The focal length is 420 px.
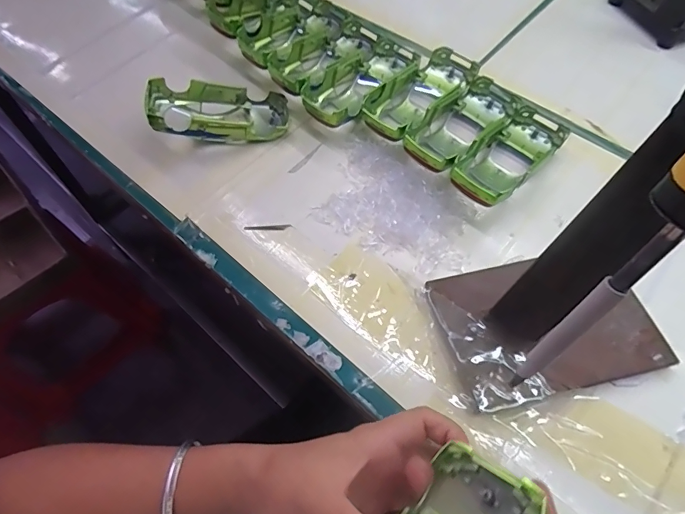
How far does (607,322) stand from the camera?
31.9 cm

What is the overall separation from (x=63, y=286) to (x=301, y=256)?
569mm

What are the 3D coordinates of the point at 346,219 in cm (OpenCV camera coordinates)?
(0.3, -3.3, 36.7)

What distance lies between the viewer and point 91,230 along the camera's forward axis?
1337 millimetres

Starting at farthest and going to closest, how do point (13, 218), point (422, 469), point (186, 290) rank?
point (186, 290)
point (13, 218)
point (422, 469)

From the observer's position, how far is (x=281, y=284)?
334 mm

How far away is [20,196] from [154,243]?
448 mm

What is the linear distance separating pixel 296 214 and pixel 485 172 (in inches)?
7.05

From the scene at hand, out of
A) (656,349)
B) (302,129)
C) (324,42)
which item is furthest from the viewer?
(324,42)

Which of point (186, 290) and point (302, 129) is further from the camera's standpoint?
point (186, 290)

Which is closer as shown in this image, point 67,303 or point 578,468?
point 578,468

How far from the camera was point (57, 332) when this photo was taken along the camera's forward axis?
1063 millimetres

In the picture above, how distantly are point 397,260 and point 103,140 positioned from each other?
0.999 feet

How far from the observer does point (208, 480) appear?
0.811 ft

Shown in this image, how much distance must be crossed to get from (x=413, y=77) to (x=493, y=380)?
0.988 feet

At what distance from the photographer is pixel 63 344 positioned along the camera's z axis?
3.560 feet

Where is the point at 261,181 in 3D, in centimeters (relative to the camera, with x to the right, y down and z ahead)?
(-7.5, -7.0, 38.5)

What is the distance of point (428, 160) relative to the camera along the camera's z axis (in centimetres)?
36.8

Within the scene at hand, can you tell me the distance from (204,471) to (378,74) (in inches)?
15.66

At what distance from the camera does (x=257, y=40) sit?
453mm

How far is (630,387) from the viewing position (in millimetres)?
311

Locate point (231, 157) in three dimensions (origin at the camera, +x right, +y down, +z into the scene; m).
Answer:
(-0.106, -0.095, 0.399)

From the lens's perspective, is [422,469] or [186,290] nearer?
[422,469]
